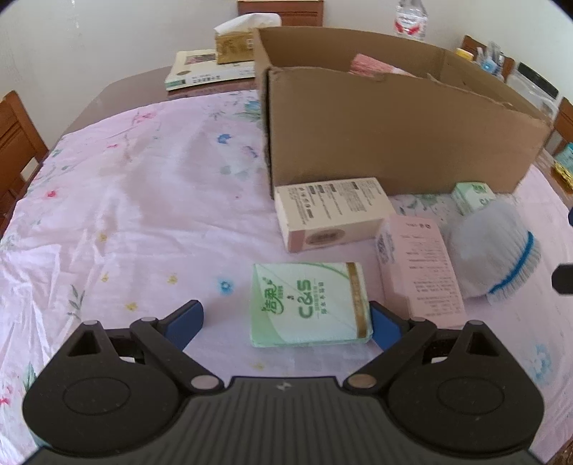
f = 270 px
Locate the tabletop and estimate the distance from the camera (inches). (143, 200), 8 inches
